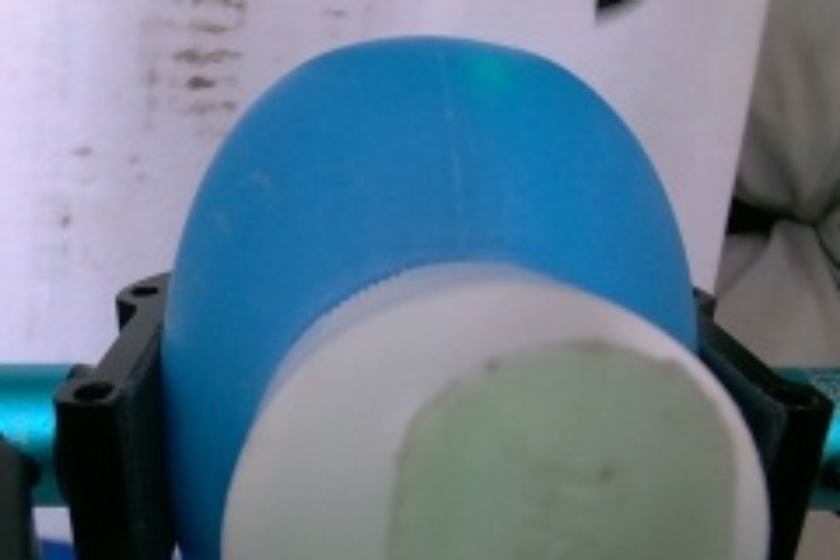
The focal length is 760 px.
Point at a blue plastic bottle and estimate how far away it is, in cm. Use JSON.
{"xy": [439, 218], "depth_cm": 7.7}
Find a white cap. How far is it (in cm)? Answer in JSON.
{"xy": [509, 519], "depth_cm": 5.6}
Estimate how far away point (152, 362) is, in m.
0.09
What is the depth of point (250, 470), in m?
0.06
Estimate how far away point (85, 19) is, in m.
0.33
